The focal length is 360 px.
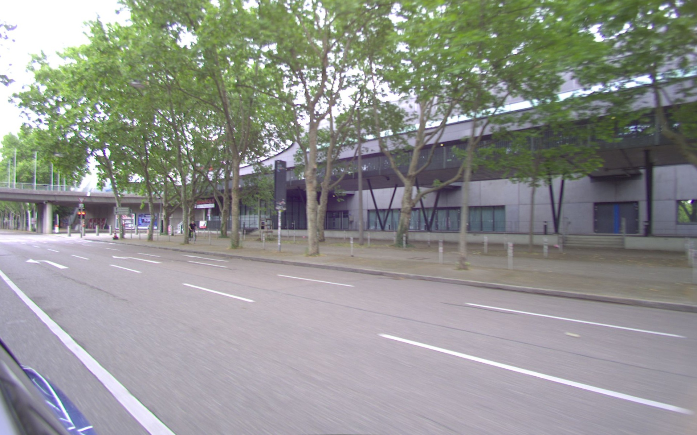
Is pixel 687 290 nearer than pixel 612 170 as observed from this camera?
Yes

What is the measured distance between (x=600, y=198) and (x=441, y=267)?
25949 millimetres

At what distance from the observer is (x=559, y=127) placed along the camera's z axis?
717 inches

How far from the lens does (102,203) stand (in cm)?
6150

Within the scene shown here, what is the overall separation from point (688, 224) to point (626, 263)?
20378mm

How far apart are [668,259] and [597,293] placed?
9.15m

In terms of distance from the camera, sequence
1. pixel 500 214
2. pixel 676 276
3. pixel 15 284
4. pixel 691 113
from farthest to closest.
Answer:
pixel 500 214 → pixel 691 113 → pixel 676 276 → pixel 15 284

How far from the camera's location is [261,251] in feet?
67.1

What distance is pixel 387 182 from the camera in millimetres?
35710

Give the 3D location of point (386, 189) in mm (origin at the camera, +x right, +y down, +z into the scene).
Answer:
(5403, -3282, 45504)

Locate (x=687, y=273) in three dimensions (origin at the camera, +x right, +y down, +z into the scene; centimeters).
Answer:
(1029, 166, 1083)

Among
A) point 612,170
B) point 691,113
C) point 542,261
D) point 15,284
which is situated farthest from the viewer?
point 612,170

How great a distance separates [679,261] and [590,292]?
8627 mm

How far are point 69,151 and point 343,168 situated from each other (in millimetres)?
26299

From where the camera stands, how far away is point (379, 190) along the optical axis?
152 ft

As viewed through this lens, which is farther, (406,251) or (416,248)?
(416,248)

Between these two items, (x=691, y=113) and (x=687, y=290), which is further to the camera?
(x=691, y=113)

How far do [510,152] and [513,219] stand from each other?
17979 mm

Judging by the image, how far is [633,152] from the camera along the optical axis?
21253 millimetres

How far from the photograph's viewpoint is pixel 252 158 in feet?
135

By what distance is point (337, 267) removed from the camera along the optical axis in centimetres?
1371

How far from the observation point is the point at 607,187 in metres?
30.2

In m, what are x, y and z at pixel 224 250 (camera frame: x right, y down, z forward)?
(-6.92, 1.95, 21.10)
